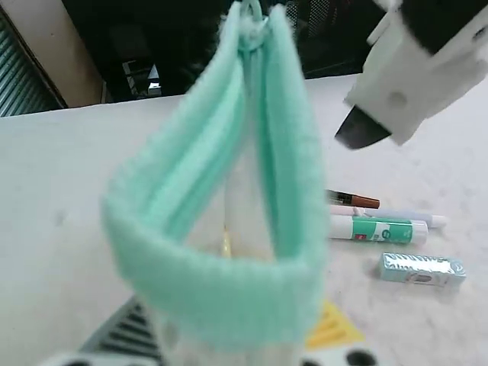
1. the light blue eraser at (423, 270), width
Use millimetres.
21 mm.
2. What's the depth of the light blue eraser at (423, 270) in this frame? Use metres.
0.263 m.
